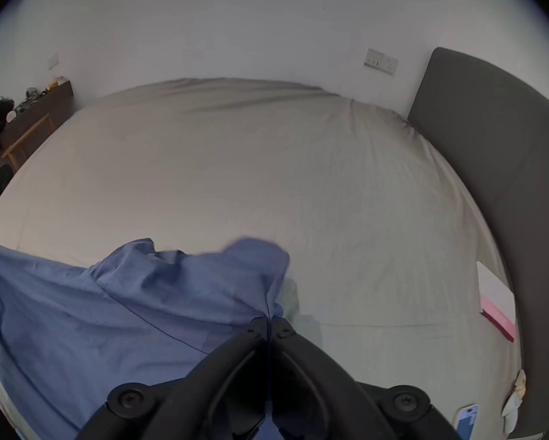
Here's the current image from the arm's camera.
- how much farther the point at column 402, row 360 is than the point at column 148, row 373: 0.06 meters
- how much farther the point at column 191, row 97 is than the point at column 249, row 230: 0.35 meters
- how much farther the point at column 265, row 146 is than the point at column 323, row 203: 0.09 meters
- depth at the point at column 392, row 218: 0.35 meters
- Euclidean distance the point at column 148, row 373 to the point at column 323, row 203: 0.36 meters
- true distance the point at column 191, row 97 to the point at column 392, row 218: 0.79 meters
